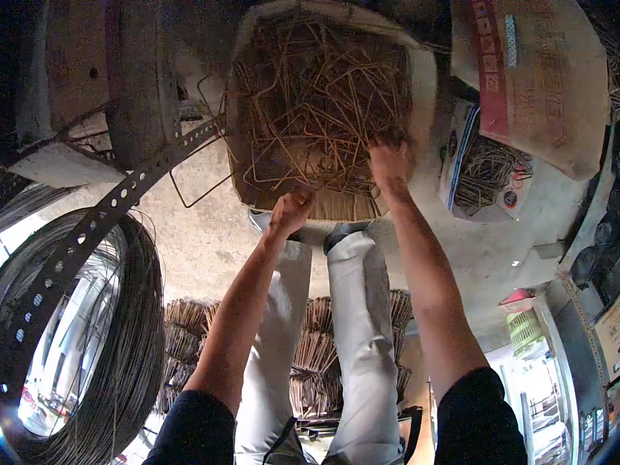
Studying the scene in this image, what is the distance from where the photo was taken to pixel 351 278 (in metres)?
0.56

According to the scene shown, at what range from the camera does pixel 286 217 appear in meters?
0.44

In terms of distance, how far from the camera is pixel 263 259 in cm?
36.5

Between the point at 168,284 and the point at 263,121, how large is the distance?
983 mm

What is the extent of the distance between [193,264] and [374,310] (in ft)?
2.57

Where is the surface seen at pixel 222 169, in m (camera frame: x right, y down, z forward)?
(-0.260, -0.187, 0.658)

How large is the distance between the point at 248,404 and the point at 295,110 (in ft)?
2.00

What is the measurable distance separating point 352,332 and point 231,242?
558mm

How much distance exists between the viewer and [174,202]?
728 mm

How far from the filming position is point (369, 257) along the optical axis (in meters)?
0.59

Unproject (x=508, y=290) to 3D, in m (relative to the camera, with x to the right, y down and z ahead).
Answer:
(1.181, 0.348, 1.014)

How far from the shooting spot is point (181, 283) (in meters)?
1.01

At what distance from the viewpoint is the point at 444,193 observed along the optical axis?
1.966 ft

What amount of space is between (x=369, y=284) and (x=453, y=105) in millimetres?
542

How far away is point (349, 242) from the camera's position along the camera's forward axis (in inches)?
26.27

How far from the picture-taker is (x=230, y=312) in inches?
11.05

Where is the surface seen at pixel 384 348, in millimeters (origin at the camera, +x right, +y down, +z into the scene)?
(140, 216, 390)
